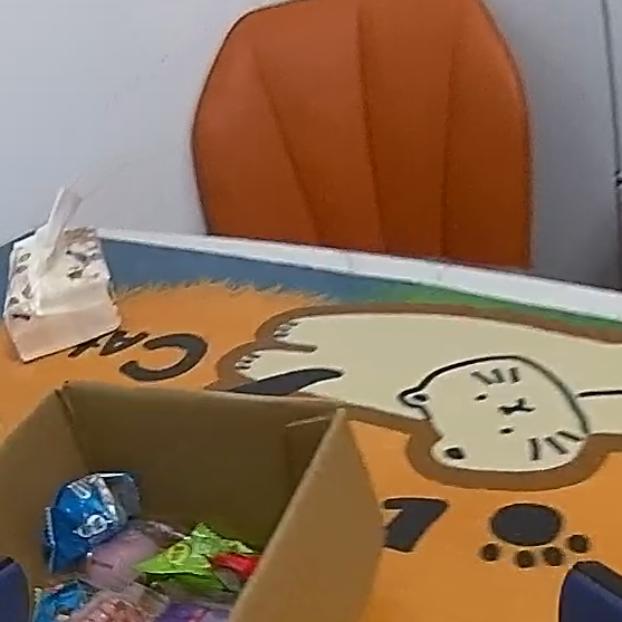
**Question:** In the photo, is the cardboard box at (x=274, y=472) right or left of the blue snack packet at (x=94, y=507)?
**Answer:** Right

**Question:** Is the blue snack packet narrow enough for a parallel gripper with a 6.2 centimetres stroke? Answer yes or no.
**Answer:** Yes

